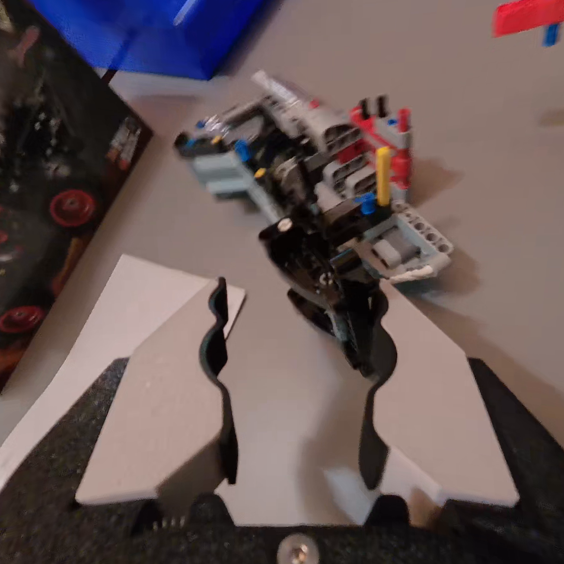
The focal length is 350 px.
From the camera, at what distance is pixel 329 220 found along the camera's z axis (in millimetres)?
147

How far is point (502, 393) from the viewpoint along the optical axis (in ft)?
0.253

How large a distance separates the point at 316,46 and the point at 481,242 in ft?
0.701

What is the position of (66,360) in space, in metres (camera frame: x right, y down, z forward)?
(-0.159, 0.061, 0.263)

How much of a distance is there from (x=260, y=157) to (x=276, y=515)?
0.175 m

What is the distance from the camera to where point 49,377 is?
265 millimetres

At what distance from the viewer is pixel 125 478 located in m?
0.062

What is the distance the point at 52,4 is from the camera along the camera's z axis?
361 millimetres

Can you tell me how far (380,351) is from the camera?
10.5 cm

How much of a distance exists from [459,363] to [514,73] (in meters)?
0.203

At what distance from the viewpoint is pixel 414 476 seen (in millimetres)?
60

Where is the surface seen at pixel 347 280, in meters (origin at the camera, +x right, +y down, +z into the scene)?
(0.022, 0.001, 0.114)

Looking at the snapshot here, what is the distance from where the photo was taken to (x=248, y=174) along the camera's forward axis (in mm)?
186

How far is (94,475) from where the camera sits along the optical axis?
63mm

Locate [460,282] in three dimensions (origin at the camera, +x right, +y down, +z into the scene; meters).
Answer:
(0.089, 0.001, 0.169)

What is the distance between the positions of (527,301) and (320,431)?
11.5cm
